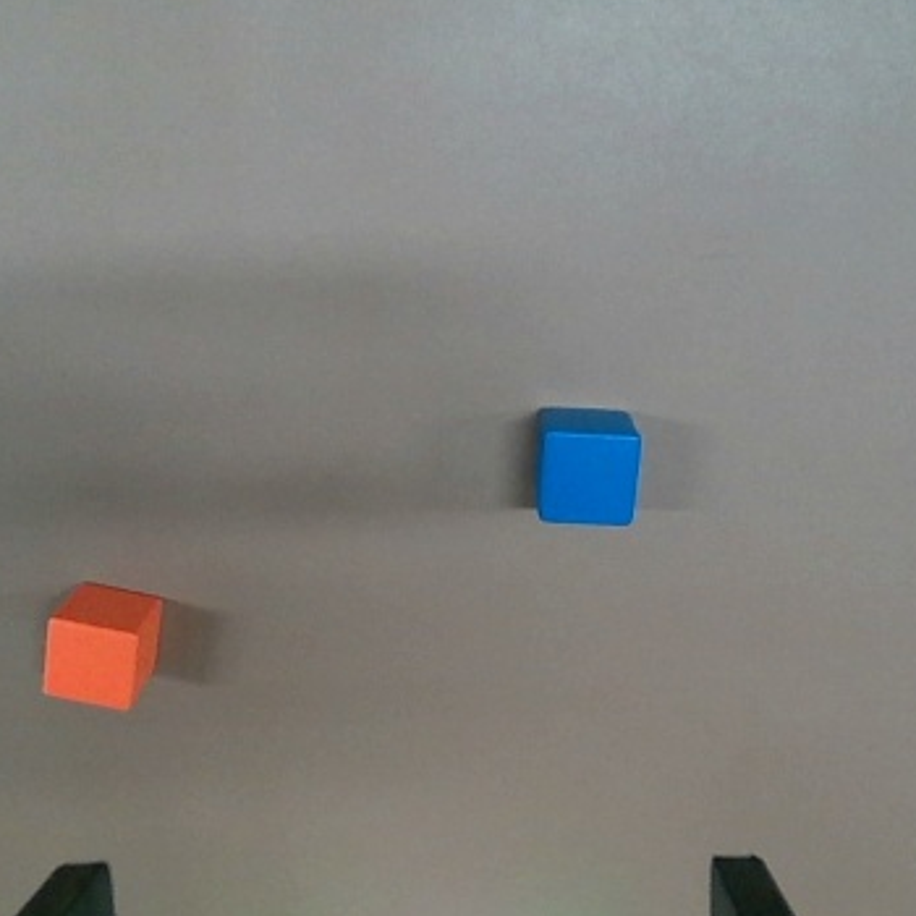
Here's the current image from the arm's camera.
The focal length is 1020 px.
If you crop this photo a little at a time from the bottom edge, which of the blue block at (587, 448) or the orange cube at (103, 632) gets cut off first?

the orange cube

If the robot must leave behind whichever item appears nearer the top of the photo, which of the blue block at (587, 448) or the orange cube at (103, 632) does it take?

the orange cube

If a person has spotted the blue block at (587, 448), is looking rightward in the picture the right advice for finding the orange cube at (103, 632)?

no

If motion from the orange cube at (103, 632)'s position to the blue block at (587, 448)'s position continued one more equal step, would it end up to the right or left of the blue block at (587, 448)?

right

